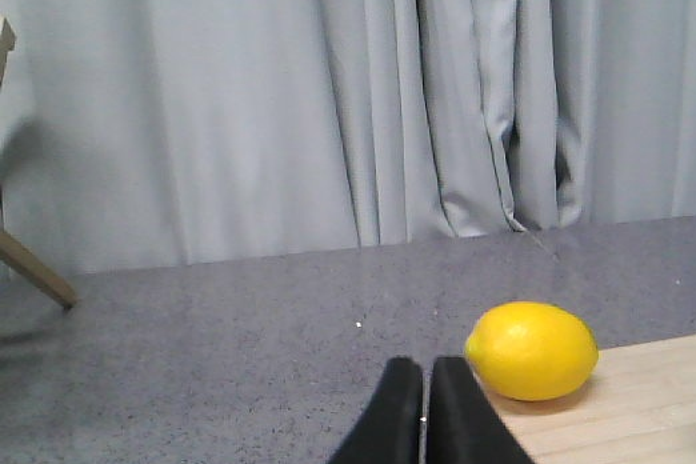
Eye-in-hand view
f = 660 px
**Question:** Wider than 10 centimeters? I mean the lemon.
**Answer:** no

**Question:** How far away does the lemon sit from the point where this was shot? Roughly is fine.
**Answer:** approximately 41 centimeters

